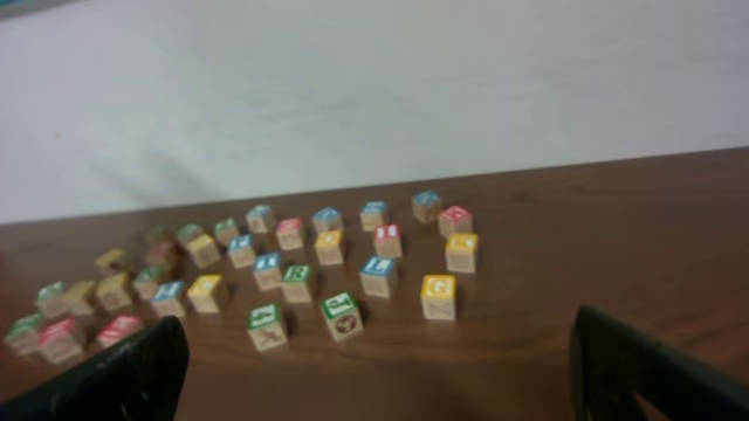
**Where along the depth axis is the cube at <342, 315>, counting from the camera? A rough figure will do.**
Approximately 36 cm.

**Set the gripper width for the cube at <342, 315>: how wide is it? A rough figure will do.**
Approximately 3 cm.

